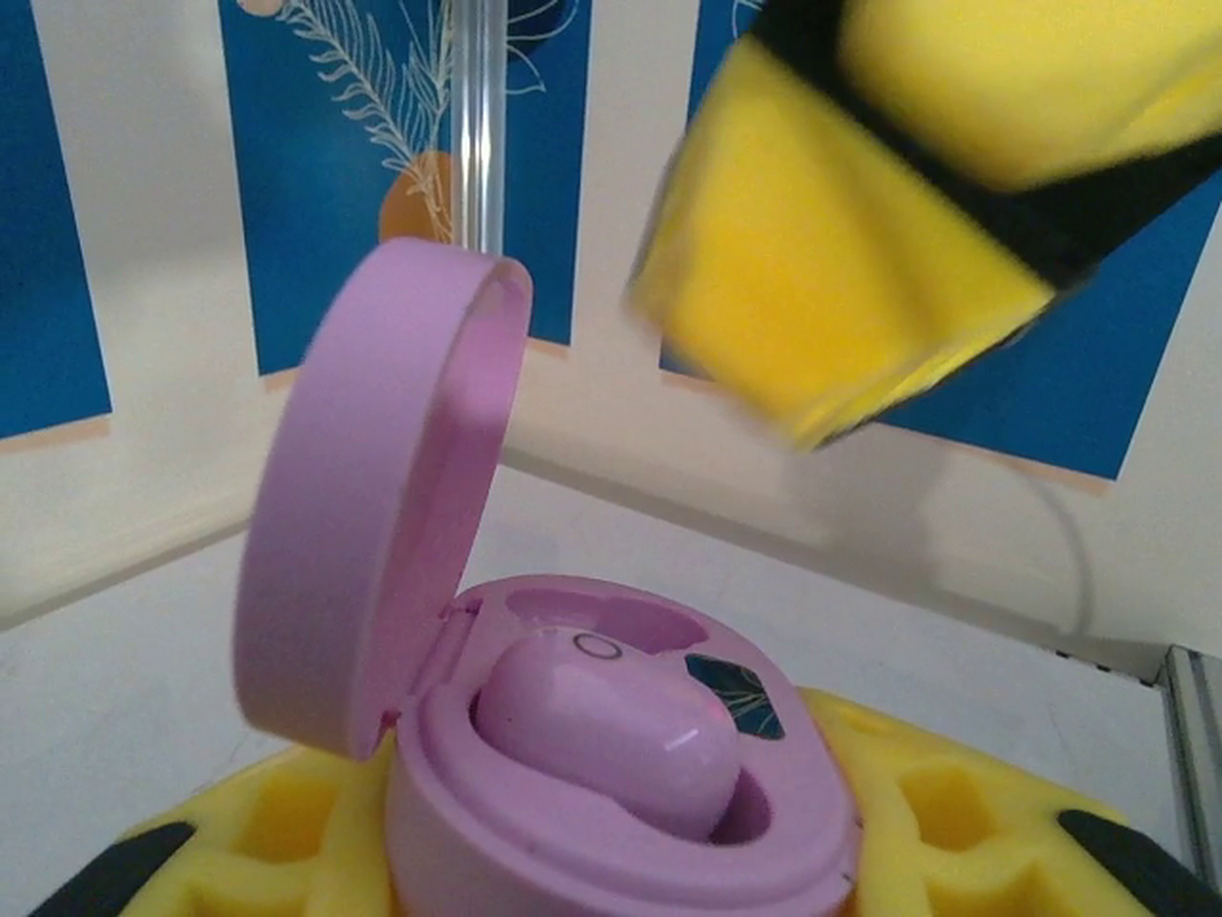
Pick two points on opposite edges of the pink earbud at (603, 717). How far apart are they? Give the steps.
True span ≈ 2.2 cm
Endpoints: (495, 665), (736, 781)
Apparent span = √((736 - 495)² + (781 - 665)²) = 267 px
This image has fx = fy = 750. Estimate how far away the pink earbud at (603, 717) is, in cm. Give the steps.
Depth = focal length × true span / apparent span = 750 × 2.2 / 267 = 6.2 cm
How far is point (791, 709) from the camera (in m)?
0.072
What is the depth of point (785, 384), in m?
0.074
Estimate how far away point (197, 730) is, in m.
0.445
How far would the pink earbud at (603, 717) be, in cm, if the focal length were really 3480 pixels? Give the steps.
Depth = focal length × true span / apparent span = 3480 × 2.2 / 267 = 28.7 cm
